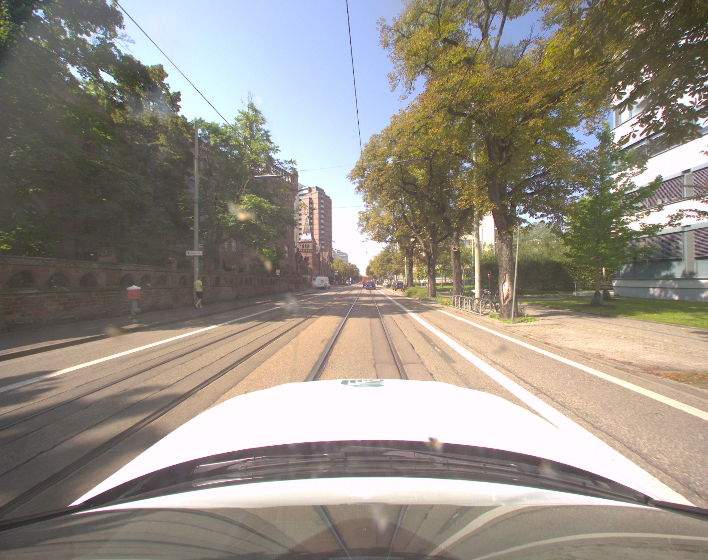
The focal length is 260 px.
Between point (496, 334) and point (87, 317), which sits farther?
point (87, 317)

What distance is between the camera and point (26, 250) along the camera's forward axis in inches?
417

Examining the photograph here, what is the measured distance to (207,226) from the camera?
21.0 m

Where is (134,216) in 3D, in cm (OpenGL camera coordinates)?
(-1812, 496, -2142)

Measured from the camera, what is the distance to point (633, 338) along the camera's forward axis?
6.61 meters

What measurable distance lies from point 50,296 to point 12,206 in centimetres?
374

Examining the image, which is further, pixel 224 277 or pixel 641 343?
pixel 224 277

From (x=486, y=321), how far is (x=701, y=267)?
14.0 m

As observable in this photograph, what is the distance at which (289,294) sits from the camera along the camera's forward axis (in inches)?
1253

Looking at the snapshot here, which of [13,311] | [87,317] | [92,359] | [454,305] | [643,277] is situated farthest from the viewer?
[643,277]

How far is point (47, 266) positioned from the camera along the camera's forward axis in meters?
8.71

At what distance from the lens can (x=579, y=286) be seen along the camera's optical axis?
78.2 feet

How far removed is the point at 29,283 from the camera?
839 cm

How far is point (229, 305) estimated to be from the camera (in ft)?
57.0

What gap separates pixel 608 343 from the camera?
6.33m

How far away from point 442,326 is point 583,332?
3832mm

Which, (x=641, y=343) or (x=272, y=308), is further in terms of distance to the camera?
(x=272, y=308)

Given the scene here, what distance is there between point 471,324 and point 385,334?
368 centimetres

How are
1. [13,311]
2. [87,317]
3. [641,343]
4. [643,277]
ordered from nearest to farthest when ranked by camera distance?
1. [641,343]
2. [13,311]
3. [87,317]
4. [643,277]

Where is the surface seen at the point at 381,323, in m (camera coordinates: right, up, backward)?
(0.80, -1.58, -9.38)

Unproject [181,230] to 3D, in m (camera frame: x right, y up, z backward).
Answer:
(-15.14, 4.08, -22.62)

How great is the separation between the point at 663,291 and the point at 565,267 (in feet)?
26.5

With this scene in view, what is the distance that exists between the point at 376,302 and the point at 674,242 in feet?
57.6
